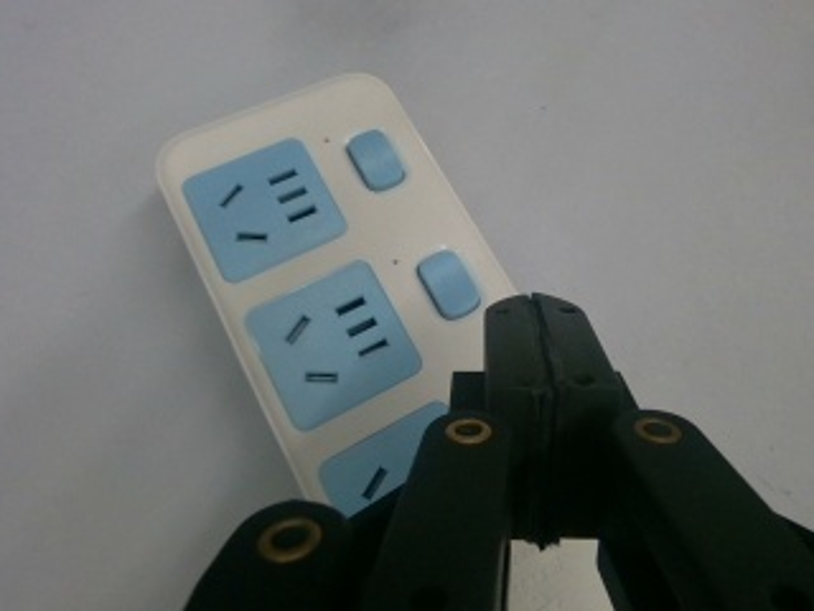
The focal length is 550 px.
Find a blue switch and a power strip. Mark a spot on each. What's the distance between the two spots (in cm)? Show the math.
Blue switch: at (372, 151), depth ≈ 15.4 cm
Power strip: at (352, 273), depth ≈ 14.4 cm
Difference in the image plane ≈ 3.5 cm
Depth difference = 15.4 - 14.4 = 1.0 cm
Straight-line distance = √(difference in the image plane² + depth difference²) = √(3.5² + 1.0²) = 3.6 cm
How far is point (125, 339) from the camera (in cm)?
16.0
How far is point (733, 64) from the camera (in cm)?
22.1
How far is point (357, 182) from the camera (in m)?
0.15
